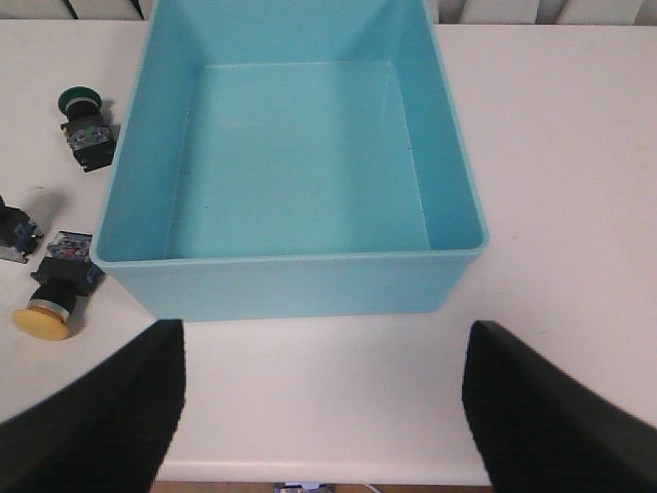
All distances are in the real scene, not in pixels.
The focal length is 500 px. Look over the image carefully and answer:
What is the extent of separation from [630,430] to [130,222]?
0.335 m

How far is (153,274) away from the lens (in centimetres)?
31.0

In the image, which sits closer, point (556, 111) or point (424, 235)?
point (424, 235)

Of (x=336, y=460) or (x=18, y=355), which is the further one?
(x=18, y=355)

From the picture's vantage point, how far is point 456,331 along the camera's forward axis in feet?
1.280

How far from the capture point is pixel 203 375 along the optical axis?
36.9 centimetres

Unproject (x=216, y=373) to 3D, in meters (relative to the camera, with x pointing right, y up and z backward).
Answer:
(-0.080, -0.101, -0.371)

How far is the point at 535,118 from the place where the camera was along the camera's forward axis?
0.513m

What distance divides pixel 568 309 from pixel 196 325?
29.1cm

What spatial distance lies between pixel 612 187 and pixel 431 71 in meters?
0.206

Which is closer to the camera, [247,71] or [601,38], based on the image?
[247,71]

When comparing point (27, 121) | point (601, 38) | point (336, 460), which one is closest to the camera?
point (336, 460)

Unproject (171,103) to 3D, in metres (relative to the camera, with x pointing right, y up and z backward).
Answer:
(-0.138, 0.118, -0.457)

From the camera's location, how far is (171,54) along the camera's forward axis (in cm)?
46.5

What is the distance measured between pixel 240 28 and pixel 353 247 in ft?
0.852

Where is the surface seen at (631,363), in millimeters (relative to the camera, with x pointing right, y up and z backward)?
(228, -95, -379)

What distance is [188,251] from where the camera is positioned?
1.370ft

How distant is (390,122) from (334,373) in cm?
25.4

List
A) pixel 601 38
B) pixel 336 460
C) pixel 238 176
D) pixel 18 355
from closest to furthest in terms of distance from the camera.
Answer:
pixel 336 460 → pixel 18 355 → pixel 238 176 → pixel 601 38

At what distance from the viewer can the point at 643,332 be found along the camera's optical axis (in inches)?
15.44

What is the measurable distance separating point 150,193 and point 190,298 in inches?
3.85

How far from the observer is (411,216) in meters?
0.437

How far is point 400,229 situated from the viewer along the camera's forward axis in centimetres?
43.0
